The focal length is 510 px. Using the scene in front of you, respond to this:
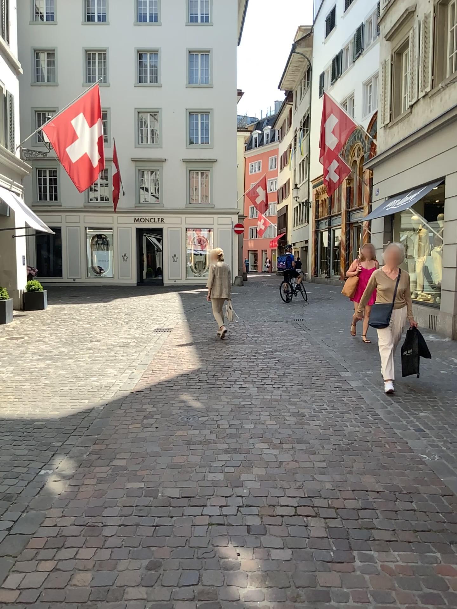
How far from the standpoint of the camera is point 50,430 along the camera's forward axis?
4367mm

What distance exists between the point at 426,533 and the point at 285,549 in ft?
2.71

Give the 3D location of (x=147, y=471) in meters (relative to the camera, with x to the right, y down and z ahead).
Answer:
(-0.57, 1.17, 3.54)

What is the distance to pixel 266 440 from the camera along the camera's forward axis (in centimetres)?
409

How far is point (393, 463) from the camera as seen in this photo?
3.73 metres

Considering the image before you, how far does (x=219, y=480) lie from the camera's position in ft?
11.1

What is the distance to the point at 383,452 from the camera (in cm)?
393

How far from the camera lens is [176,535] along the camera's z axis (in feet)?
9.00

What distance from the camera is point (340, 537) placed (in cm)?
273

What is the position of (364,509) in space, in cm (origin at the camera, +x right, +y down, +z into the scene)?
(81, 124, 305)

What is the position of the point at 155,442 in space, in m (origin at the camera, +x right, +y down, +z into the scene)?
(-0.60, 1.12, 4.05)

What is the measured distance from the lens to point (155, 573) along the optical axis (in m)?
2.43

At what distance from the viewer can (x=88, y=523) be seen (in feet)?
9.46

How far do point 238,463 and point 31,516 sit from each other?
140 cm
